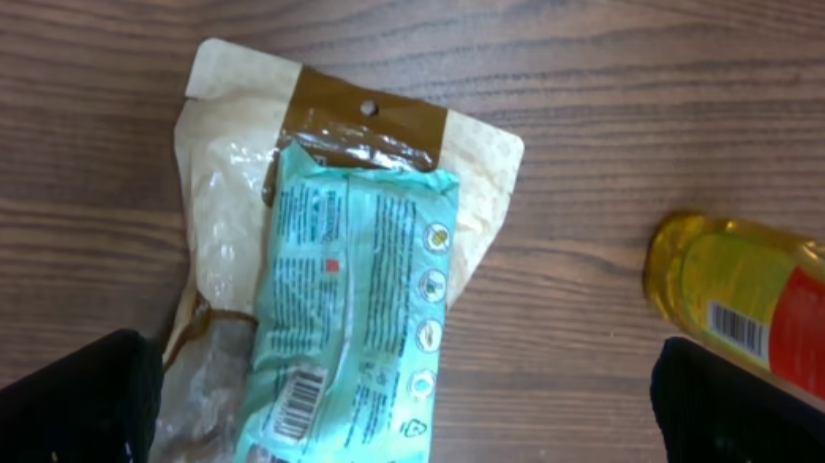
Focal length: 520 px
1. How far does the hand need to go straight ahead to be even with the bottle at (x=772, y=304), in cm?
9.8 centimetres
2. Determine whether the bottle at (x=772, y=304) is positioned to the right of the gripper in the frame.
yes
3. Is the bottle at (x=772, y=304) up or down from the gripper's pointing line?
down
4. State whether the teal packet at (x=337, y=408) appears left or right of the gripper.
left
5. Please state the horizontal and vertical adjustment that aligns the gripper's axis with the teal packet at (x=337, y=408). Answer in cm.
left 2.3 centimetres, down 9.3 centimetres
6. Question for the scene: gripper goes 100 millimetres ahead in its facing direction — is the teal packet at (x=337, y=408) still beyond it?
no
